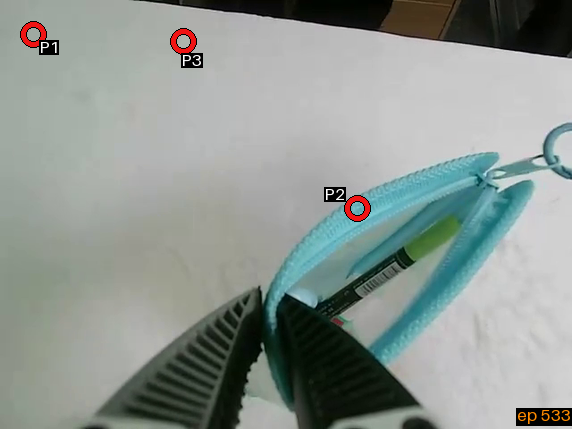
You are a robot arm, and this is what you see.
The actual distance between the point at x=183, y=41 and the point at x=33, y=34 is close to 17 cm.
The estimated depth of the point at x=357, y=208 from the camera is 14 cm.
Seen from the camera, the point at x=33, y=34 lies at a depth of 45 cm.
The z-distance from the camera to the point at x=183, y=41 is 44 cm.
